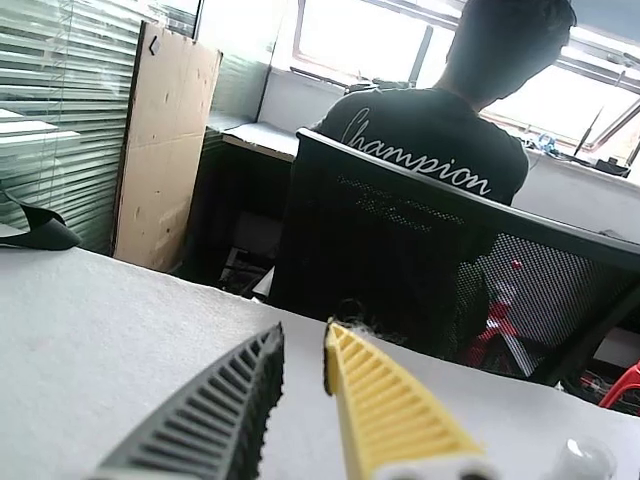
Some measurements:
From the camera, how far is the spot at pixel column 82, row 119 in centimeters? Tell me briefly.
87.8 centimeters from the camera.
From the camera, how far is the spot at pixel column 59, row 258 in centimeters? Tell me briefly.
48.8 centimeters from the camera.
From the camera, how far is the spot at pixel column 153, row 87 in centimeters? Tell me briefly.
105.1 centimeters from the camera.
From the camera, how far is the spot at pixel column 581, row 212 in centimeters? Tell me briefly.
238.6 centimeters from the camera.
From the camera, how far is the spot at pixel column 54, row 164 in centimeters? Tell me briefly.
84.8 centimeters from the camera.
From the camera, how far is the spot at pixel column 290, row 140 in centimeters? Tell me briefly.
204.3 centimeters from the camera.
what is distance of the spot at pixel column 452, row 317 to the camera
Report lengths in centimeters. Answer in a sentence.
I'd estimate 58.1 centimeters.
